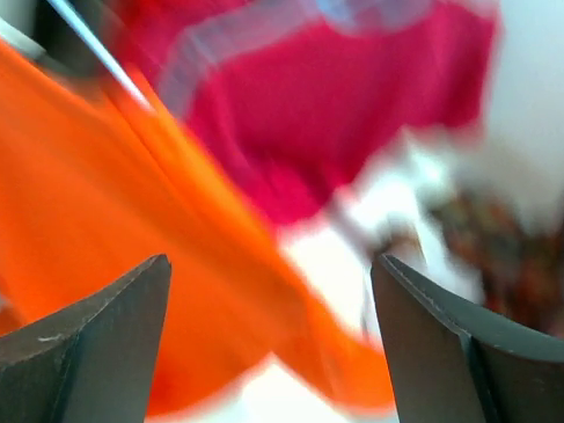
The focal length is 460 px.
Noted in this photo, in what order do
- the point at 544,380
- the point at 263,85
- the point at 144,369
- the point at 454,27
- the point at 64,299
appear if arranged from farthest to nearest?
1. the point at 454,27
2. the point at 263,85
3. the point at 64,299
4. the point at 144,369
5. the point at 544,380

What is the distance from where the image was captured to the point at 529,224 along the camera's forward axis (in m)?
0.792

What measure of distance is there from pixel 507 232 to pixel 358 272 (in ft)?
0.929

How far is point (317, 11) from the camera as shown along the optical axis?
0.434m

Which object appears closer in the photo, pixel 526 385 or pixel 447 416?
pixel 526 385

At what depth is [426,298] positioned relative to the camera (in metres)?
0.104

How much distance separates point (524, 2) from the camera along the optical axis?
0.632 metres

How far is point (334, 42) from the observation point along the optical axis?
45.7cm

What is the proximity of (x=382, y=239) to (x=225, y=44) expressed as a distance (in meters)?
0.444

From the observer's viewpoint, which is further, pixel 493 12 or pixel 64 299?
pixel 493 12

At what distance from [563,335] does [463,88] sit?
35.0 centimetres

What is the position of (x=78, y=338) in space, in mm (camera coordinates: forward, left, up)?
(82, 37, -23)

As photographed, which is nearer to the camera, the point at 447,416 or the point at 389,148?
the point at 447,416

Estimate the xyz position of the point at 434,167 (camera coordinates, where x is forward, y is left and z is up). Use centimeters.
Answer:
(89.5, -30.0, 8.7)

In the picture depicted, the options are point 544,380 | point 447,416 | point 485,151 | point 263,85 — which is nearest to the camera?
point 544,380

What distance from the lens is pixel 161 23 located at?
0.472m

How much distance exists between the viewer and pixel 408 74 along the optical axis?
557 millimetres

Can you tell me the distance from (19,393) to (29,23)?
2.308 ft

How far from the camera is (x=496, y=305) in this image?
0.680m

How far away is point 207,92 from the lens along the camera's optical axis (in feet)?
1.442

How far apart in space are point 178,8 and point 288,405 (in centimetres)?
47.9

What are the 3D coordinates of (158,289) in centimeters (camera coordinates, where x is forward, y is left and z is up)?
(13.5, 3.7, -2.3)

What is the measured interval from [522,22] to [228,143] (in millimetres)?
474
